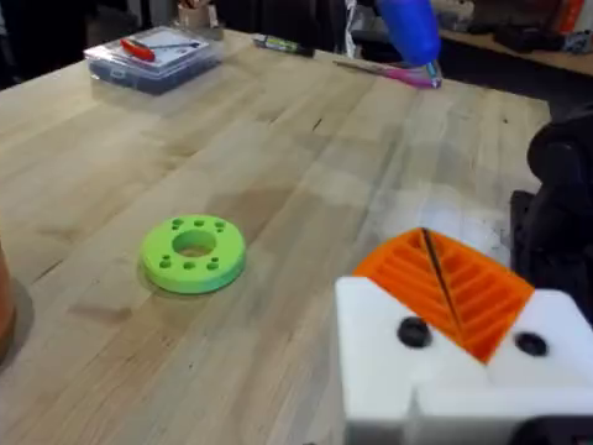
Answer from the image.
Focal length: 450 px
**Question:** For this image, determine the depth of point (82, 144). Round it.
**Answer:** I'd say 2 ft.

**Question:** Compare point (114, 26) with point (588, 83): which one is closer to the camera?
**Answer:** Pretty sure it's point (588, 83).

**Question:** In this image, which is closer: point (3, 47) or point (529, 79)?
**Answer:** Point (529, 79) is the nearer one.

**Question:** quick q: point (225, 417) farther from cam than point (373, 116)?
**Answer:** nope

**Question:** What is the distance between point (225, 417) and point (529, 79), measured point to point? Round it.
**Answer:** 6 ft or so.

